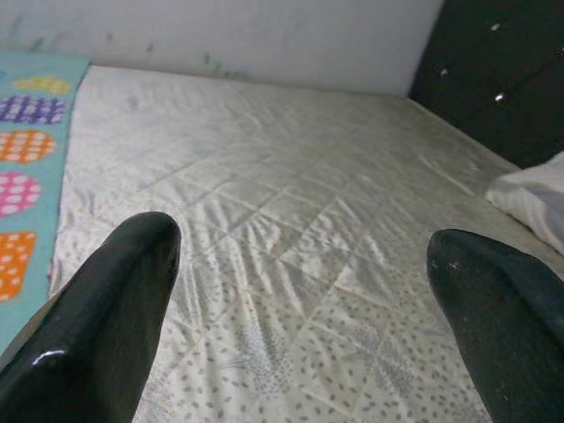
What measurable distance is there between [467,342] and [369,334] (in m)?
0.481

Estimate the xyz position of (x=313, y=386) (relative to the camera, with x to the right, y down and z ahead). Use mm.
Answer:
(37, 204, 454)

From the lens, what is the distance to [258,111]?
1165mm

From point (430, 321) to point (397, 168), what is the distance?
540 mm

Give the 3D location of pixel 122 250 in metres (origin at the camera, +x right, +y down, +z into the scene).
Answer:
(-0.032, 0.008, 0.077)

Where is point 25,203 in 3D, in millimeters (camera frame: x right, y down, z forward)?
(-408, -13, 622)

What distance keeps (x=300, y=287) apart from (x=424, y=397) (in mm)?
215

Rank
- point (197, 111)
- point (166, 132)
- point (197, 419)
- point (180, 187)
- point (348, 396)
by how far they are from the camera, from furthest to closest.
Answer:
1. point (197, 111)
2. point (166, 132)
3. point (180, 187)
4. point (348, 396)
5. point (197, 419)

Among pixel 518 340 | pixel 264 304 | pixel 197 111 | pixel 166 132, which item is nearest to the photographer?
pixel 518 340

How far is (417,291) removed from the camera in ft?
2.088

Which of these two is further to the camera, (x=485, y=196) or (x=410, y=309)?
(x=485, y=196)

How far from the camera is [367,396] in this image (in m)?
0.458

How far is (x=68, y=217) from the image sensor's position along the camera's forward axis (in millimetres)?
613

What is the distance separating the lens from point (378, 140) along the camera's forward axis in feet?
3.876

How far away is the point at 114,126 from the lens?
2.939 ft

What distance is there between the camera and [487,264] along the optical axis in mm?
78

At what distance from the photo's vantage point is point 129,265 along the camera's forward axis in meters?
0.073

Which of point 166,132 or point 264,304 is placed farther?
point 166,132

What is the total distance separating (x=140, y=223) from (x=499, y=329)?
0.077 metres

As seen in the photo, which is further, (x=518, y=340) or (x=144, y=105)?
(x=144, y=105)

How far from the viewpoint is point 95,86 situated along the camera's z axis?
1059mm

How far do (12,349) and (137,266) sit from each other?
0.076ft

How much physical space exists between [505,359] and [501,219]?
3.216 ft
